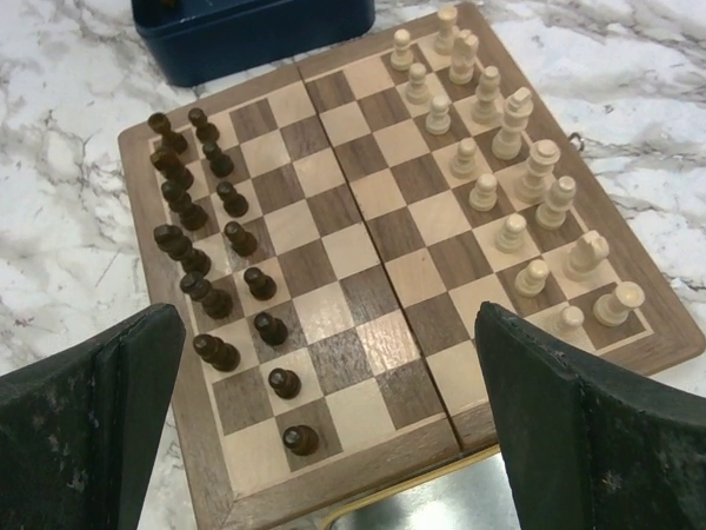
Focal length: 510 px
The side of the gripper that the board seen at (x=387, y=265) is on is the right.
Ignoring sideways offset, the blue box seen at (x=255, y=14) is ahead of the fingertips along the gripper's axis by 29.1cm.
To be in line with the blue box seen at (x=255, y=14), the fingertips should slide 5.9cm left.
